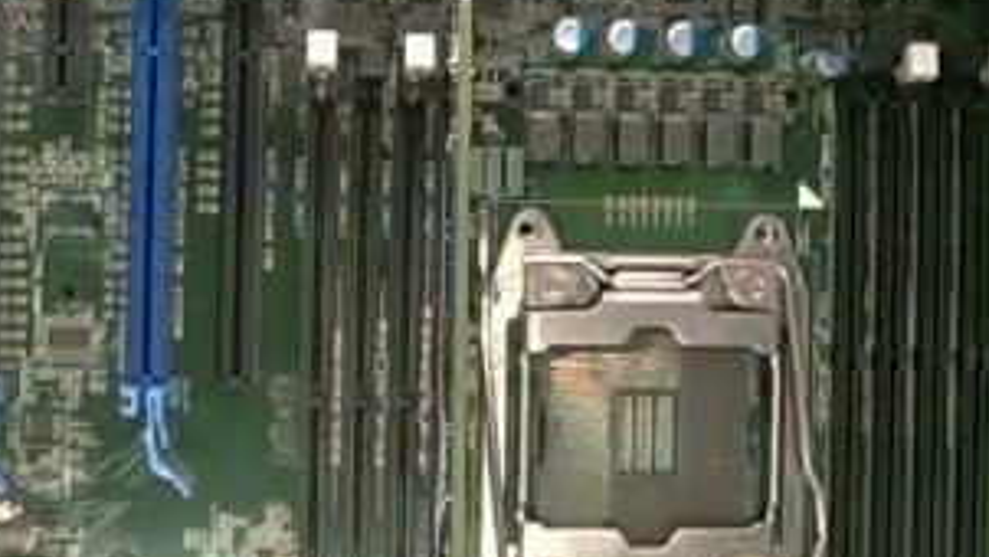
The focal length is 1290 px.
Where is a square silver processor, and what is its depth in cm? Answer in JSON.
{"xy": [650, 440], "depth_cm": 30.2}
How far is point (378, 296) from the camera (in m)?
0.302
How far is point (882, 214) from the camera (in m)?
0.306
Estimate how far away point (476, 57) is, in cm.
30.5
